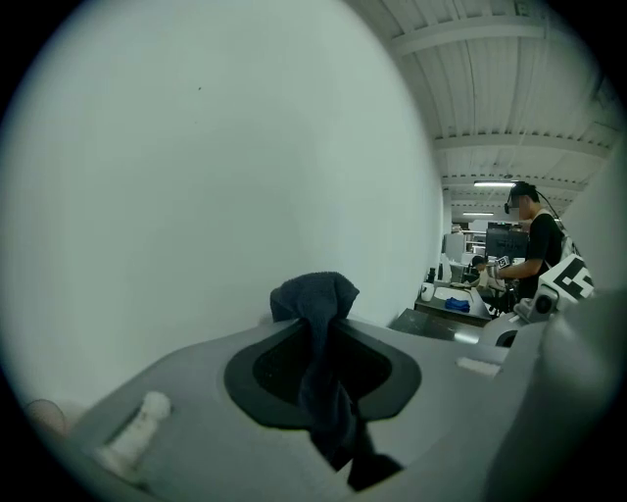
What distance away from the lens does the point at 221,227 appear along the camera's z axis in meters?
0.110

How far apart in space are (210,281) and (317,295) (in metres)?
0.089

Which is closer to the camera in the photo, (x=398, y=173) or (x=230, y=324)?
(x=230, y=324)

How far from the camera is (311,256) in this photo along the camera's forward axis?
182 millimetres

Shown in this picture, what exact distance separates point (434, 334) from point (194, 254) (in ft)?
1.808

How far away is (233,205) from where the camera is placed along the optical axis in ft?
0.376

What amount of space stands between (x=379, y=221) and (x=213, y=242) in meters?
0.306

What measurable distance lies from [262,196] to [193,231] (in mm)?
68

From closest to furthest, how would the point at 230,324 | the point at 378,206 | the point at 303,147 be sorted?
the point at 230,324 < the point at 303,147 < the point at 378,206

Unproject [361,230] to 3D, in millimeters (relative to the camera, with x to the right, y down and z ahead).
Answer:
(82, -33, 255)

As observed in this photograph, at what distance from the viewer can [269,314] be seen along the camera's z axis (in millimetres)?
149

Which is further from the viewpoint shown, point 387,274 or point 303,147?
point 387,274

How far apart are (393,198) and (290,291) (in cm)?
37.7

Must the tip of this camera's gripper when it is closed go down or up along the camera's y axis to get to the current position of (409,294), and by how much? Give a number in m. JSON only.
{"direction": "down", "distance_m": 0.167}

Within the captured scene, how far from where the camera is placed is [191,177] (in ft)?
0.287

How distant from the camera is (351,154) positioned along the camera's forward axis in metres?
0.221

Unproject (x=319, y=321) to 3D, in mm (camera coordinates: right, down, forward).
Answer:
(4, 52, 100)

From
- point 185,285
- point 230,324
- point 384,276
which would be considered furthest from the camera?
point 384,276

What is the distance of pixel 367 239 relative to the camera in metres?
0.275

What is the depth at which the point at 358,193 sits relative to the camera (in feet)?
0.789

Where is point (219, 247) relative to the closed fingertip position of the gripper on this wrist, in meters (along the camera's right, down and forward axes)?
(-0.086, -0.055, 0.000)

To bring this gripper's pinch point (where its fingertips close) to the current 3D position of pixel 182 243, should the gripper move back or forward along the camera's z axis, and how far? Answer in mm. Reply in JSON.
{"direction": "back", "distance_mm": 20}

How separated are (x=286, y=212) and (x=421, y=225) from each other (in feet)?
2.656

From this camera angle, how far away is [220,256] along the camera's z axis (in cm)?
11.1

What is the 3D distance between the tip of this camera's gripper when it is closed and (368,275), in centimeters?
20.9

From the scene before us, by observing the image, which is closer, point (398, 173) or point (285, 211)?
point (285, 211)

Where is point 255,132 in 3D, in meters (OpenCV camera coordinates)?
(-0.058, -0.113, 0.116)
